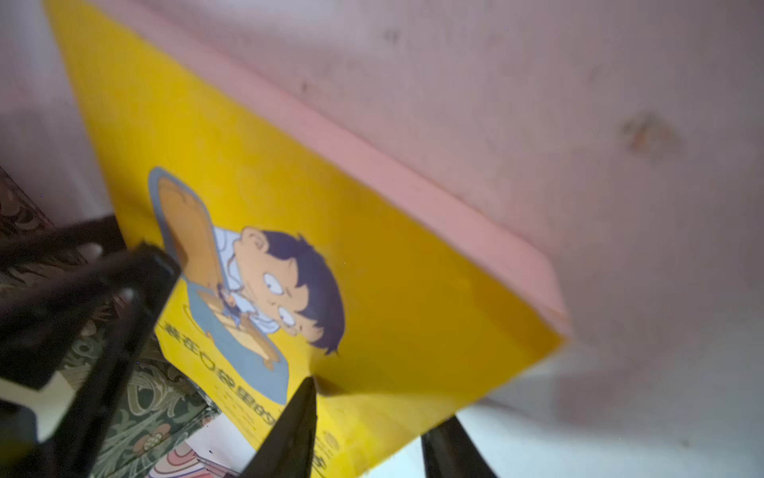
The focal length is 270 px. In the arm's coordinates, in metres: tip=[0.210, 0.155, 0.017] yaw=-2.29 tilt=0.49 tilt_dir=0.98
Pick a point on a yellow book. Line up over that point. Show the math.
Yellow book: at (372, 289)
Spot straight below the gripper: (372, 391)
Offset right in the image ≈ 0.002 m
Offset up in the image ≈ 0.047 m
Image right, in the arm's axes = (cos(yaw), sin(yaw)) = (cos(-2.29), sin(-2.29)) = (-0.659, -0.752)
Image up, in the arm's axes = (-sin(yaw), cos(yaw)) = (0.752, -0.659)
Move = offset right * image right + offset up * image up = 0.002 * (-0.659, -0.752) + 0.047 * (0.752, -0.659) = (0.034, -0.032) m
New position = tip + move = (0.210, 0.155) + (0.034, -0.032) = (0.244, 0.123) m
Distance to move = sqrt(0.034^2 + (-0.032)^2) = 0.047 m
Lined up before the move (within 0.02 m)? 0.047 >= 0.02, so no
